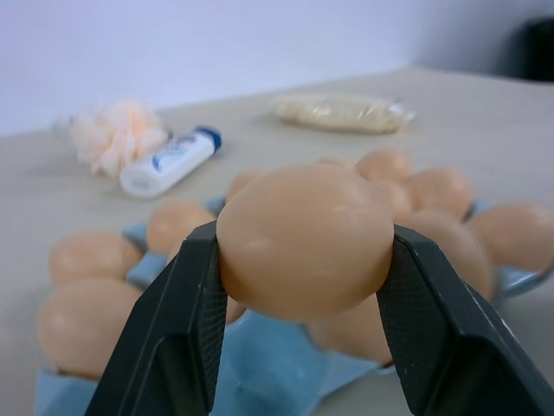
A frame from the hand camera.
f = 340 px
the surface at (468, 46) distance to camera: 0.852 m
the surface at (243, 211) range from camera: 0.084 m
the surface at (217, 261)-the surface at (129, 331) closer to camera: the surface at (129, 331)
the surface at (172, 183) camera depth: 0.326 m
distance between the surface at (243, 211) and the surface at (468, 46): 1.002 m
